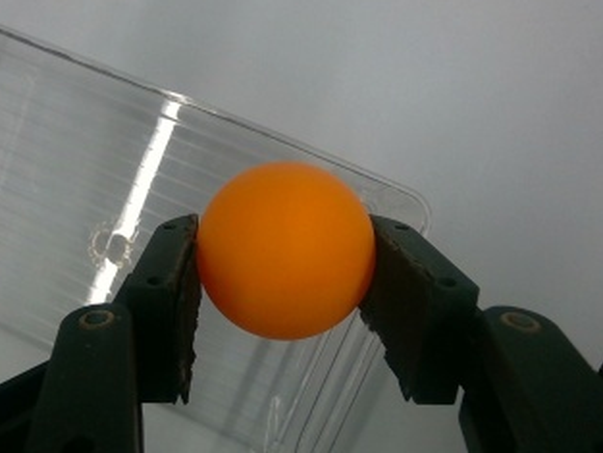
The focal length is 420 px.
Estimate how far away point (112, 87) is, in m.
0.231
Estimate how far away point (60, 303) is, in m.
0.245
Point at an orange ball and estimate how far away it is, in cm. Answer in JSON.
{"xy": [286, 236], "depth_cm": 7.5}
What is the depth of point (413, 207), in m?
0.214
